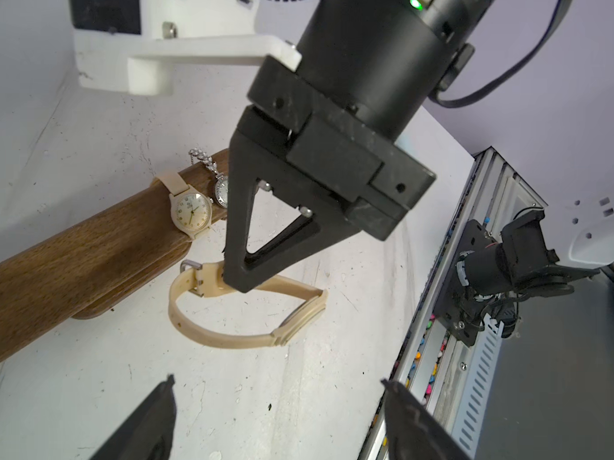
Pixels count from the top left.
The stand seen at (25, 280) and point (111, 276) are 47 millimeters apart.
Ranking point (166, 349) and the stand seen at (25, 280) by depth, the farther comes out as point (166, 349).
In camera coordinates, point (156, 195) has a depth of 228 millimeters.
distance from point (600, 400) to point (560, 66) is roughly 520 millimeters
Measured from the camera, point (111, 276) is 202 millimeters away.
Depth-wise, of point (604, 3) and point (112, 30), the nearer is point (112, 30).
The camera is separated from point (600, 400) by 530 millimeters.
